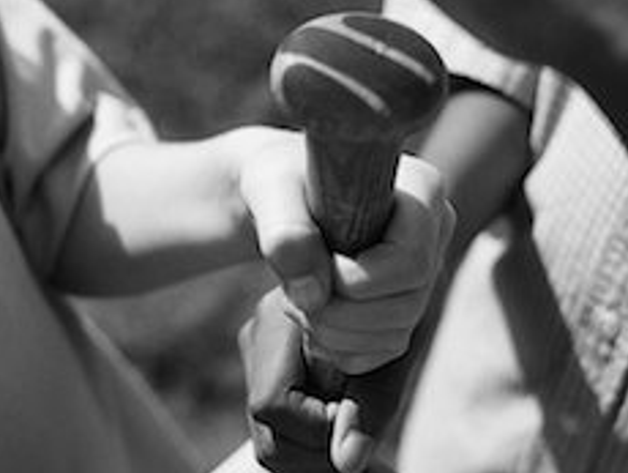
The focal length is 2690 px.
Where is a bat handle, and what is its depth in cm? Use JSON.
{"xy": [356, 121], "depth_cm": 91.2}
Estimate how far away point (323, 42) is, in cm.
92.1
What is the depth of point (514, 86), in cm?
124.6
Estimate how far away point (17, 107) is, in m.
1.298
